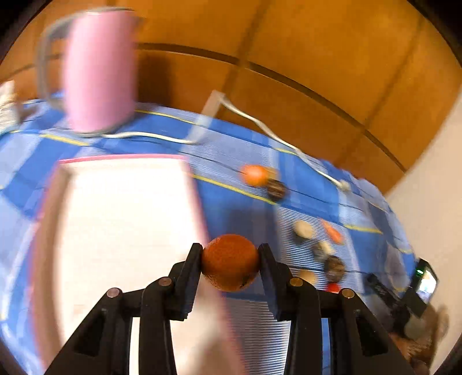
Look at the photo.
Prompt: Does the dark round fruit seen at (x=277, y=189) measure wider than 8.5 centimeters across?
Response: no

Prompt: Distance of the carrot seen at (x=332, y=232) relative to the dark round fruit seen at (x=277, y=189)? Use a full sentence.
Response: The distance separating the dark round fruit seen at (x=277, y=189) and the carrot seen at (x=332, y=232) is roughly 13.5 centimeters.

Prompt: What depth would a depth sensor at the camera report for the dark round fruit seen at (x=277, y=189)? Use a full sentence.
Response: The camera sees the dark round fruit seen at (x=277, y=189) at a depth of 28.0 centimeters.

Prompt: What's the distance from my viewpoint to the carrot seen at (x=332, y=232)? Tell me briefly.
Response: The carrot seen at (x=332, y=232) sits 28.4 centimeters from the camera.

